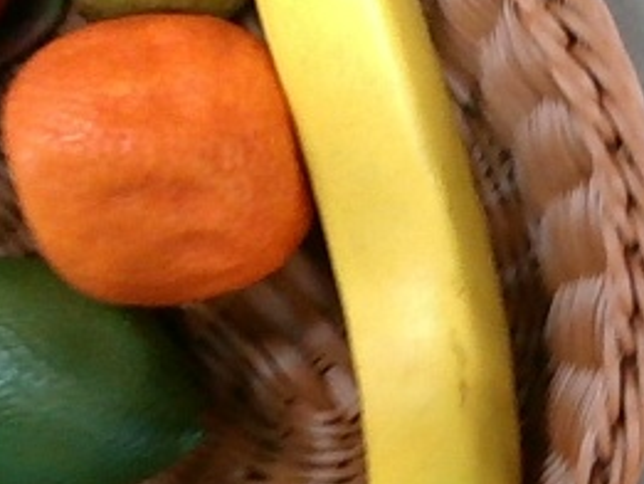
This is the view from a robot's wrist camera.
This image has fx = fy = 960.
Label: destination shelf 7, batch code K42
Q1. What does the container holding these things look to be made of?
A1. Woven wicker or similar

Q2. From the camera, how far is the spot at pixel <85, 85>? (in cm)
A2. 22.9 centimetres

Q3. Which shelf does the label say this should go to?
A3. Shelf 7

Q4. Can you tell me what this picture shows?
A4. It shows a close-up of a banana, an orange citrus-like fruit and a dark green item in a woven basket.

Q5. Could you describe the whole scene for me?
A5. A long yellow banana runs from top to bottom through a brown woven basket, with a rounded orange fruit to its left. A smooth dark green item sits at the lower left, and parts of other items peek in at the top left. The basket's braided rim curves down the right side.

